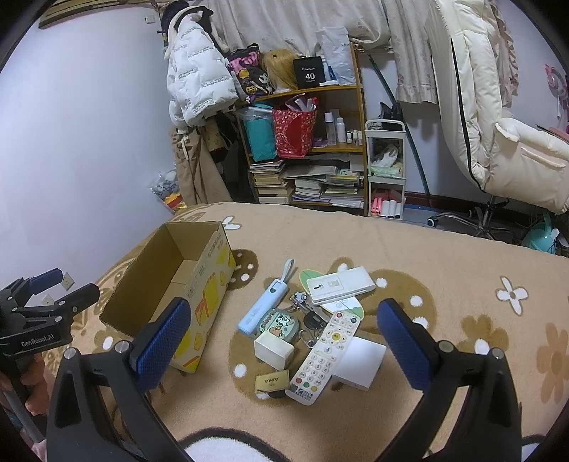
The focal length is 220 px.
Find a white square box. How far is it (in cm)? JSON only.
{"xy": [359, 362], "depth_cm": 22.6}
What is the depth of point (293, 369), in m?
0.260
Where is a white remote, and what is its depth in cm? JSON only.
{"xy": [323, 359], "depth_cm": 24.6}
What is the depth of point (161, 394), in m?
0.231
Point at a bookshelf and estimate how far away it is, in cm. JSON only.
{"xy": [339, 149], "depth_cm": 100.8}
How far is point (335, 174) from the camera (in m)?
1.121
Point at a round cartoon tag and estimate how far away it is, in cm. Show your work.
Location: (279, 325)
Endpoints: (262, 321), (299, 329)
Size in the image = sqrt((299 - 262)^2 + (329 - 321)^2) = 38 px
Real size ≈ 5.4 cm
Distance = focal length * real size / size in the image = 220 * 5.4 / 38 = 31.3 cm
